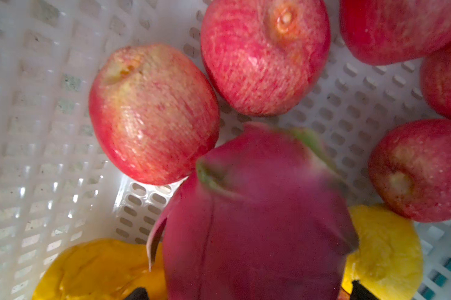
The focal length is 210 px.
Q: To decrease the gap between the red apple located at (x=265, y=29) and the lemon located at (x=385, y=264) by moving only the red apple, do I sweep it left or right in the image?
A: right
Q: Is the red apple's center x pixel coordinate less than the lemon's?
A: yes
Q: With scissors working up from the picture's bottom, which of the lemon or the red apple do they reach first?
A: the lemon
